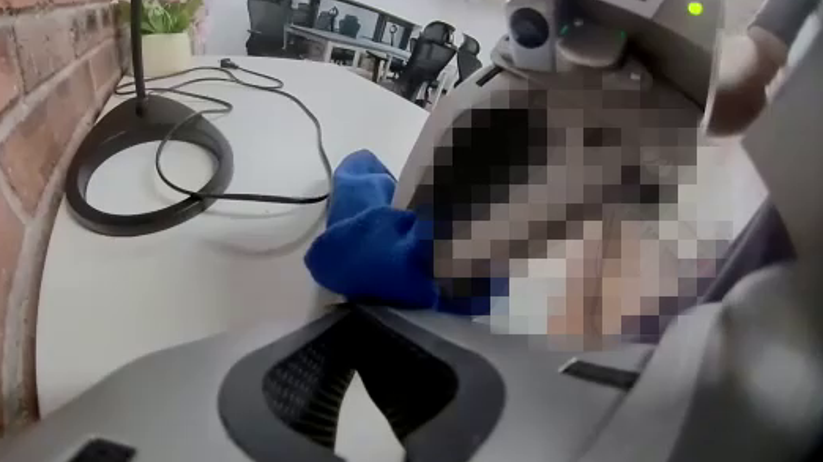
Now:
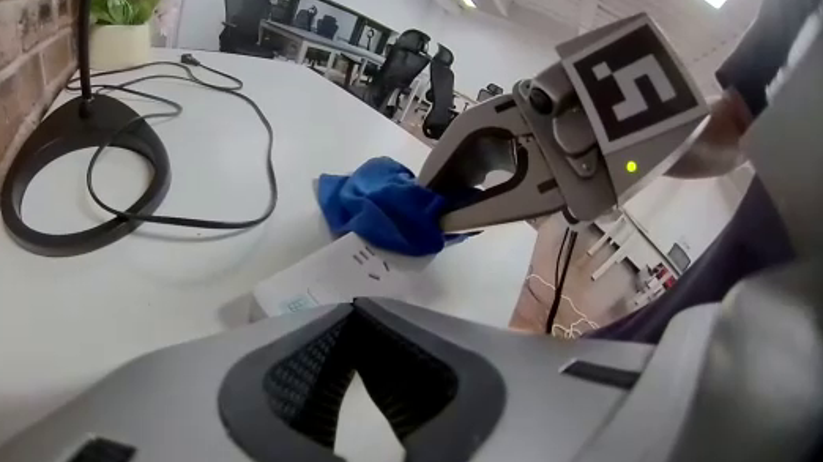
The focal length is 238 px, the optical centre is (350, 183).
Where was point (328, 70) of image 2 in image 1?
[355, 68]
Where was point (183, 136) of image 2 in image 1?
[238, 129]
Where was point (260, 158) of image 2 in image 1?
[313, 146]
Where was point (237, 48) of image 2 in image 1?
[264, 54]
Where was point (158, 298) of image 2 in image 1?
[235, 268]
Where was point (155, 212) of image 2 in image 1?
[225, 191]
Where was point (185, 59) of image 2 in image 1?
[224, 63]
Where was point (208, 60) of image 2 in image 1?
[246, 64]
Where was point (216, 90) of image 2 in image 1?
[259, 89]
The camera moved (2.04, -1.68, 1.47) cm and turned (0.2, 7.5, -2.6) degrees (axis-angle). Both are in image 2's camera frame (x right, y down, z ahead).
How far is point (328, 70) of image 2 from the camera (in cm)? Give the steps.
Same point in image 1: (355, 68)
Lens distortion: small
With the camera's turn undone = (355, 68) rotated by (-0.2, -7.5, 2.6) degrees = (329, 68)
Shift in y = 68 − 70 = -2 px, too small to triangulate
Depth ≈ 329.5 cm
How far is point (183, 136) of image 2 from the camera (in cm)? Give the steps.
Same point in image 1: (238, 129)
Lens distortion: too large to triangulate
Depth ≈ 22.4 cm
